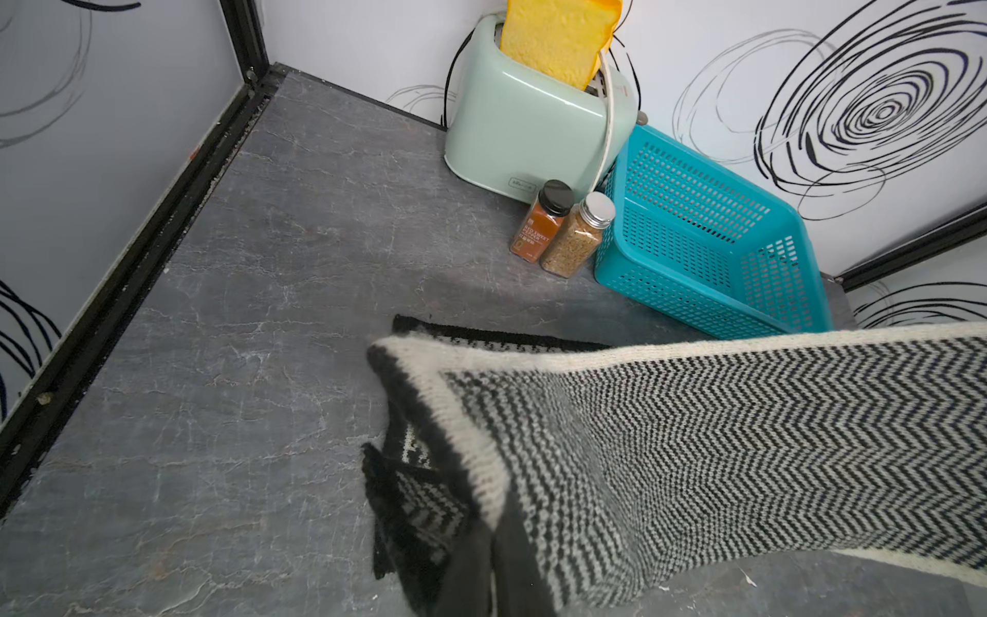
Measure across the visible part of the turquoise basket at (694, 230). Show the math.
Real span ≈ 24.3 cm
Opposite edges: (686, 323), (753, 184)
Span in the image = √((753 - 686)² + (323 - 184)²) = 154 px
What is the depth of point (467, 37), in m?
0.47
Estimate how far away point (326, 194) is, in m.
0.43
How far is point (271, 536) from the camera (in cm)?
28.5
